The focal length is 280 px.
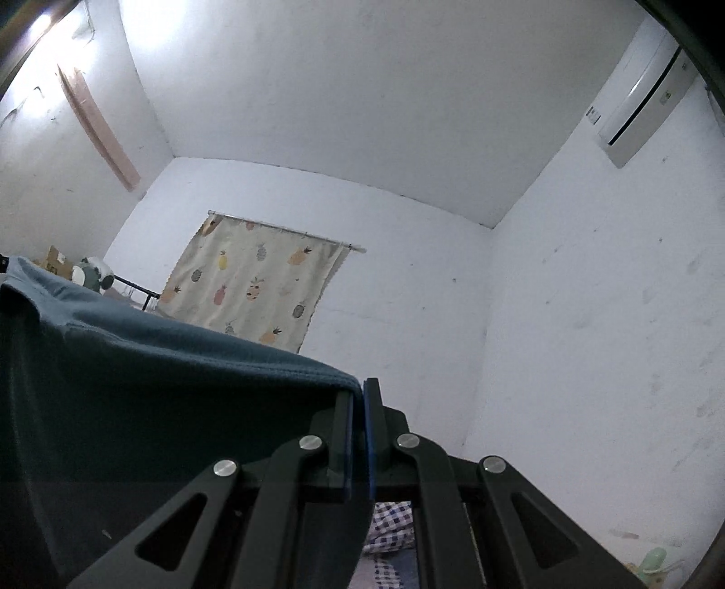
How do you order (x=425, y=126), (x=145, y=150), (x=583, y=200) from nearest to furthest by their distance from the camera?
1. (x=583, y=200)
2. (x=425, y=126)
3. (x=145, y=150)

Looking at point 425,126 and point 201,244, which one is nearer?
point 425,126

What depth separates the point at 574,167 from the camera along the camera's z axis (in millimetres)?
1082

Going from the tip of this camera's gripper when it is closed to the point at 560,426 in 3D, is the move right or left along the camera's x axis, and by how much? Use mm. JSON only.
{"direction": "right", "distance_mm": 846}

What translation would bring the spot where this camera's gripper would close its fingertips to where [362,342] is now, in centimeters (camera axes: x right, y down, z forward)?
(2.8, 13.3, 159.6)

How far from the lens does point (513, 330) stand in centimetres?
149.8

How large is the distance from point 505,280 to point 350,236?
1.153 metres

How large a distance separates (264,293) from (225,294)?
28.7 cm

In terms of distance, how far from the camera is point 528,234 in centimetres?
156.2

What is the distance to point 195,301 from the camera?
5.581 ft

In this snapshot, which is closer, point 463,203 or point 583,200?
point 583,200

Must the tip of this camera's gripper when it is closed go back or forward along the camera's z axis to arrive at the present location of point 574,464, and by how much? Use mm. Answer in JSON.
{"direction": "forward", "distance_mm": 564}

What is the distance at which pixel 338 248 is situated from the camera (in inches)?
75.22

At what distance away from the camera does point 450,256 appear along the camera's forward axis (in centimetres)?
201.0

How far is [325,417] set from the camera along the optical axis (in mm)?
97

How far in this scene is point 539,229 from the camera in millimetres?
1431

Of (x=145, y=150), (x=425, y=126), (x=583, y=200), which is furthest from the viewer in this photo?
(x=145, y=150)

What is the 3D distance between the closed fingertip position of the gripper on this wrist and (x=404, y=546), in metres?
1.339

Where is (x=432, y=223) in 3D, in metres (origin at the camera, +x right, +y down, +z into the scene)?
(0.589, -0.726, 2.084)

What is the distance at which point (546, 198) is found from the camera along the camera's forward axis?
137.9 centimetres

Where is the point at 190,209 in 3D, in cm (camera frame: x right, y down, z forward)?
(-139.7, -87.7, 189.6)

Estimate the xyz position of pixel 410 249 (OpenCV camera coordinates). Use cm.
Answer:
(38.2, -47.9, 197.9)

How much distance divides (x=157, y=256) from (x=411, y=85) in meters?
2.140

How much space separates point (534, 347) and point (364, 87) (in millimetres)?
1779

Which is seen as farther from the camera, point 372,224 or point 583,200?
point 372,224

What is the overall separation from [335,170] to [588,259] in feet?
6.187

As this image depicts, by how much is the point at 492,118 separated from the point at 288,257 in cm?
162.7
